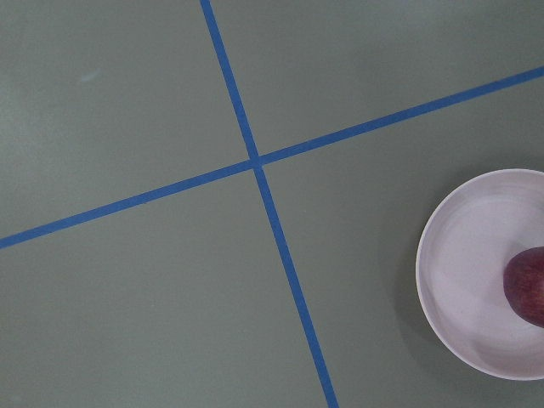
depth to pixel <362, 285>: 40.3 cm
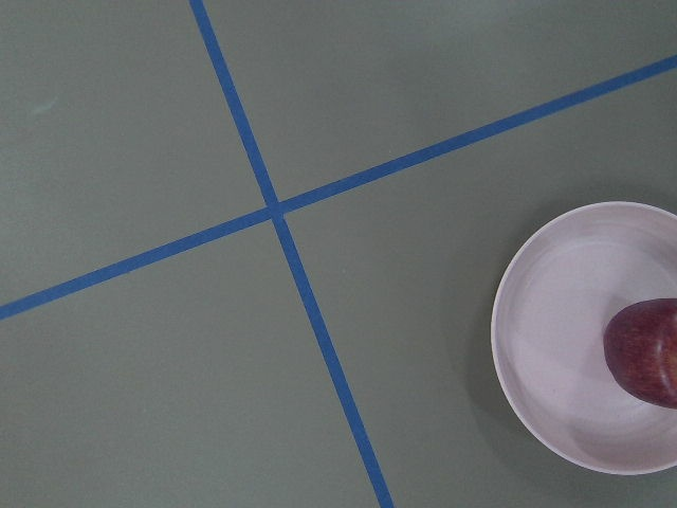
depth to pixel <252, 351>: 37.9 cm
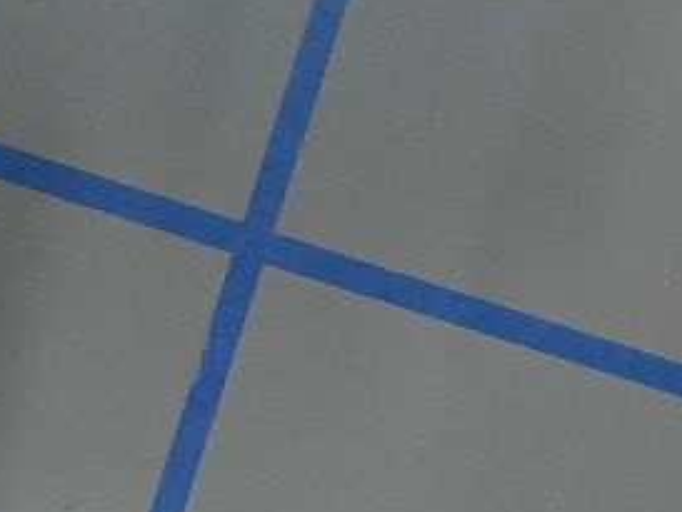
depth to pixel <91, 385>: 33.9 cm
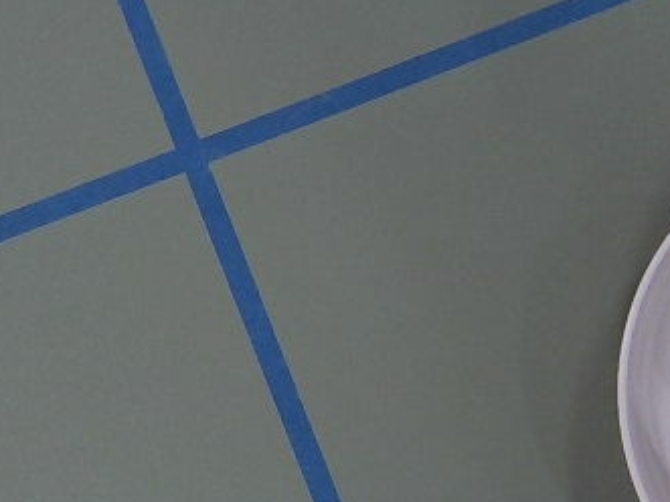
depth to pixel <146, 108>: 37.7 cm
